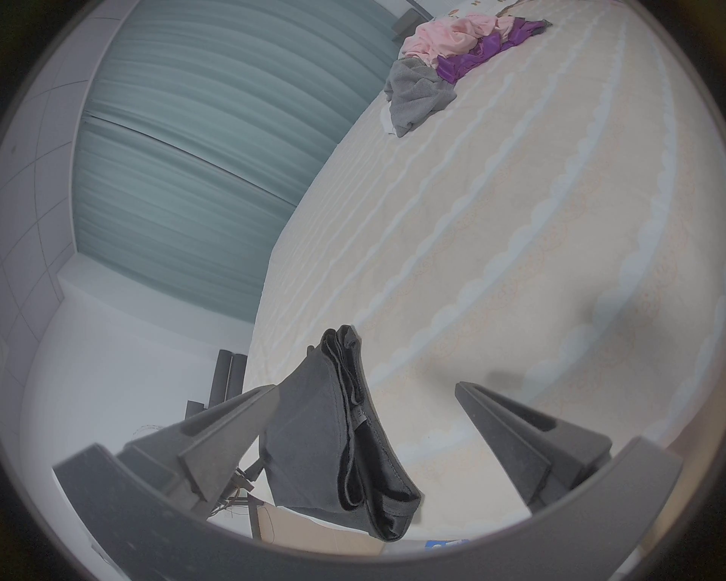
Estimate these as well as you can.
est. distance the surface at (351, 293) to the surface at (321, 126) (metres): 1.496
est. distance the surface at (298, 156) to the surface at (272, 362) (metres): 1.450
est. distance the surface at (207, 415) to the surface at (276, 185) (metres): 1.696
farther target (the surface at (321, 126), the surface at (351, 293)): surface at (321, 126)
